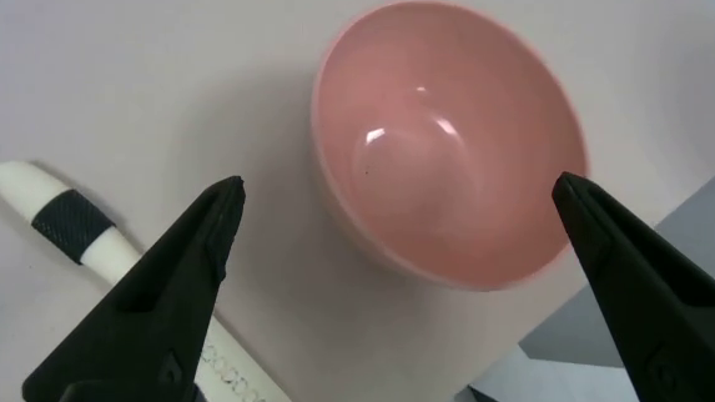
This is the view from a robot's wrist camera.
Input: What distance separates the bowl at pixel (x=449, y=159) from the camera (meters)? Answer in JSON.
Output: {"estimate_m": 0.245}
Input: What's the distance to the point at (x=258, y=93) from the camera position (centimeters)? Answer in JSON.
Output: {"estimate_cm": 22.5}
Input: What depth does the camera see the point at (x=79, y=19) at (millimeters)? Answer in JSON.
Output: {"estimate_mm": 211}
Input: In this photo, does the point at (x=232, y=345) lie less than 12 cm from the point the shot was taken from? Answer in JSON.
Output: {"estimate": false}
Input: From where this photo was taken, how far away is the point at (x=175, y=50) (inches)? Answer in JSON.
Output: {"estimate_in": 8.7}
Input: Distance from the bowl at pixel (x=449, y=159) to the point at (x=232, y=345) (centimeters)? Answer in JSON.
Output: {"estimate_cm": 15.7}
